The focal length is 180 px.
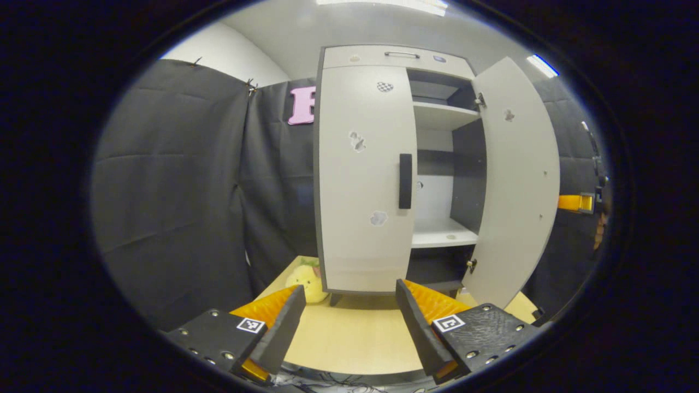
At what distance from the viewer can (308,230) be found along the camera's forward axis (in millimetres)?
1046

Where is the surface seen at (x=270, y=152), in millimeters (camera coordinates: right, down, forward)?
(-480, -325, 964)

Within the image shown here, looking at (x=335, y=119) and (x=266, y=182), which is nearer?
(x=335, y=119)

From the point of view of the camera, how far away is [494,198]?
1.238 feet

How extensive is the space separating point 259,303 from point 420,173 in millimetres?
740

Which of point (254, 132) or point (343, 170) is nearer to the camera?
point (343, 170)

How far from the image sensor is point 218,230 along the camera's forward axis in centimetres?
74.5

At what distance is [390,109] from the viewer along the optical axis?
402 mm

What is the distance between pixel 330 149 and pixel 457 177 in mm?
557

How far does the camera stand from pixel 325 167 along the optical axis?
45.7 centimetres

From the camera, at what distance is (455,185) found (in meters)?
0.662

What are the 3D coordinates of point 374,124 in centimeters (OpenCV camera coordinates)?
(6.8, -22.2, 41.7)

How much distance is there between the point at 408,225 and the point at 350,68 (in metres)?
0.560

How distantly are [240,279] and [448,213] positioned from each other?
4.103 feet

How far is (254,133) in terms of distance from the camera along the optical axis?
0.916m

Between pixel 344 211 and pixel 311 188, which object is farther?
pixel 311 188

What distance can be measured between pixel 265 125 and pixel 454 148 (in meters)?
1.075

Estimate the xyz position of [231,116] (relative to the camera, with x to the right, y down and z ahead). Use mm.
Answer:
(-728, -585, 789)

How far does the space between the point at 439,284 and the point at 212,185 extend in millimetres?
1163

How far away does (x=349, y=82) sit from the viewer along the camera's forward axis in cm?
39.7

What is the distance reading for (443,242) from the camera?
47.5 cm

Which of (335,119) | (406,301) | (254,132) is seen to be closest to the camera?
(406,301)

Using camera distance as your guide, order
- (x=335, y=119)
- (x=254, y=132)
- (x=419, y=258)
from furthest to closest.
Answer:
(x=254, y=132) > (x=419, y=258) > (x=335, y=119)
